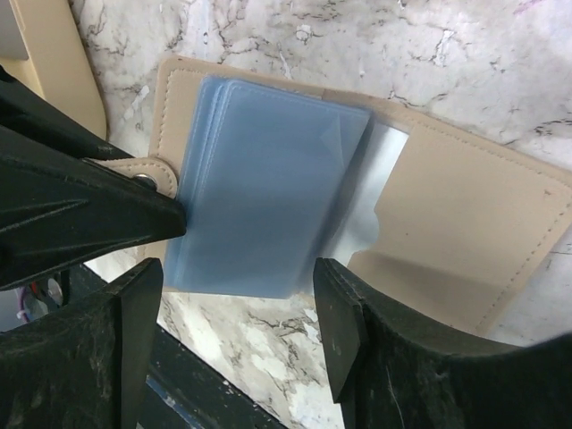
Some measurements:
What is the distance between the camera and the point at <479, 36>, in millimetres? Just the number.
133
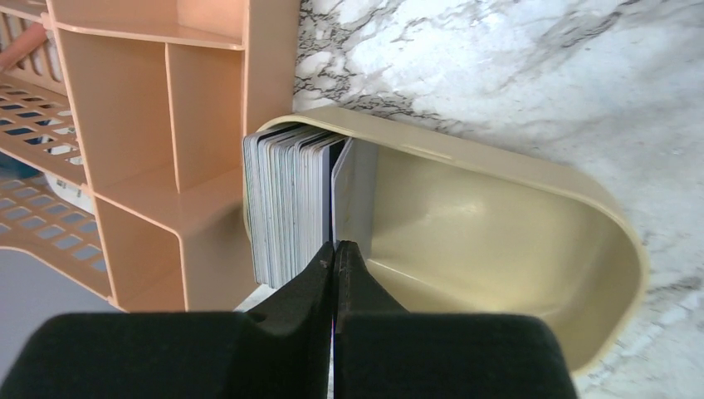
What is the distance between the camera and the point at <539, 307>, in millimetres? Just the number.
196
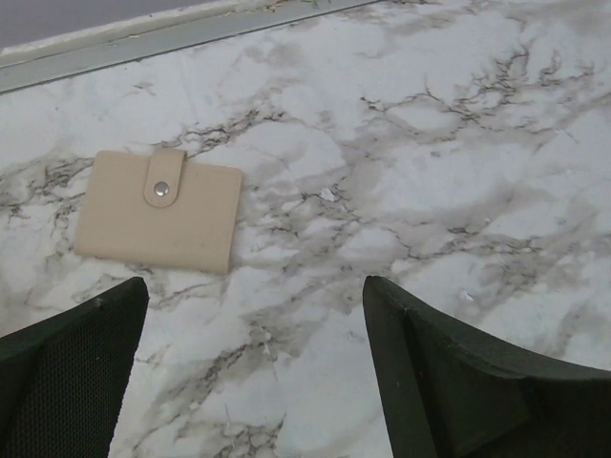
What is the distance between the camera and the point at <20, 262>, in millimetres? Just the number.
269
